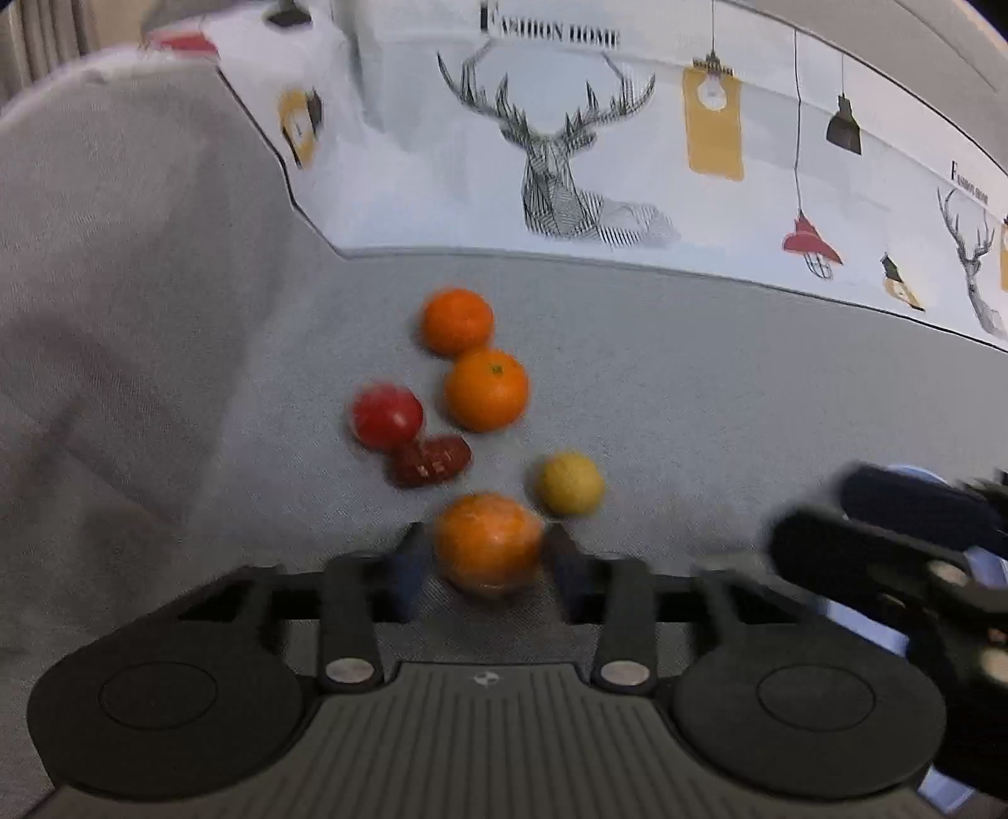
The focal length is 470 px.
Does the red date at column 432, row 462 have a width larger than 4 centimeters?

no

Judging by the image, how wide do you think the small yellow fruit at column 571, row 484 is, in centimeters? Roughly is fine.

3 centimeters

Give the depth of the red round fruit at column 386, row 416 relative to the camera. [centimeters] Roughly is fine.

19 centimeters

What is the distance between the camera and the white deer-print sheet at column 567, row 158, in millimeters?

339 millimeters

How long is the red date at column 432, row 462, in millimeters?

36 millimeters

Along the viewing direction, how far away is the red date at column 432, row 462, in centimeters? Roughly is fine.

19 centimeters

